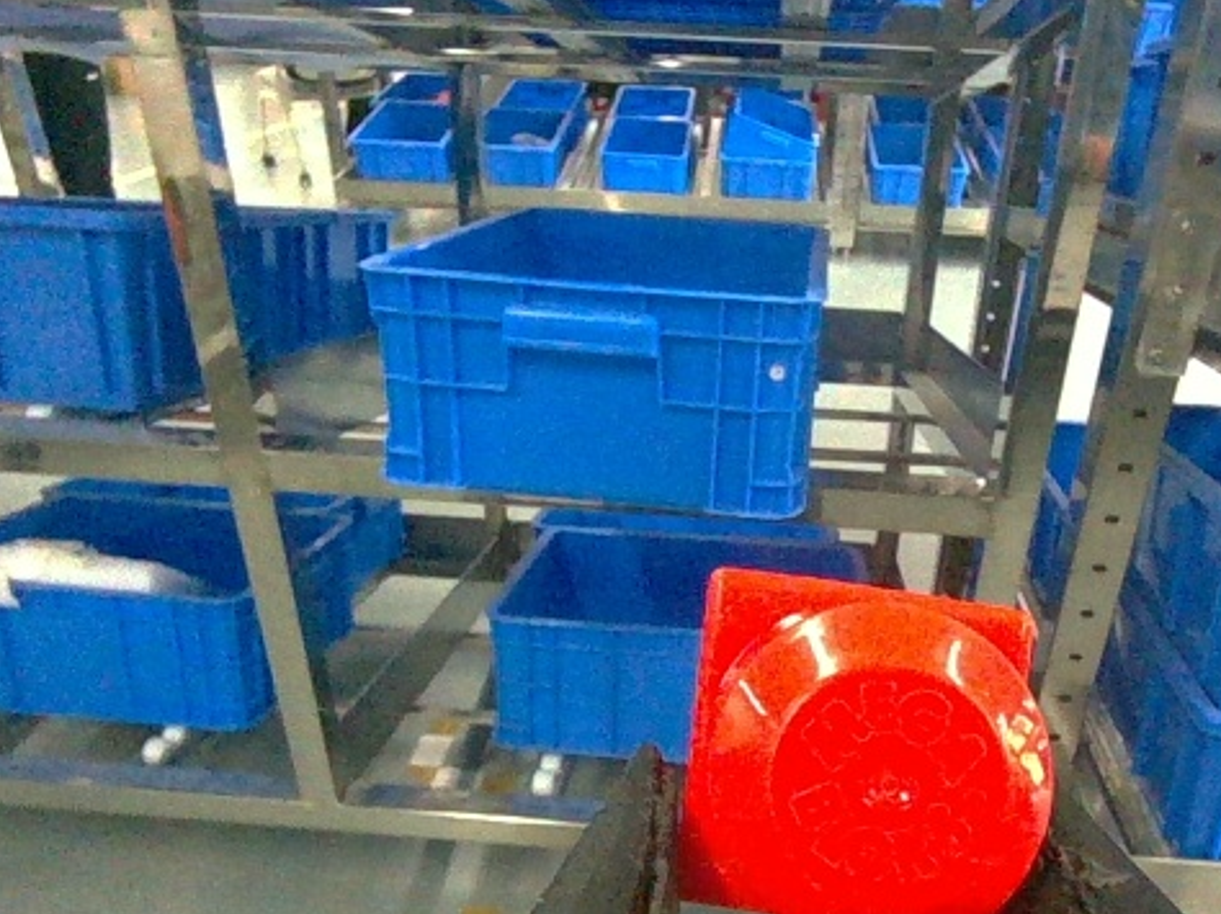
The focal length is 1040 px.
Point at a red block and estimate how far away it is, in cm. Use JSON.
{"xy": [861, 763], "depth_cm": 7.8}
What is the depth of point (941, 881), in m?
0.08
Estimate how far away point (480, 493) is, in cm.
78.5
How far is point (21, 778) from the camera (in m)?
1.11
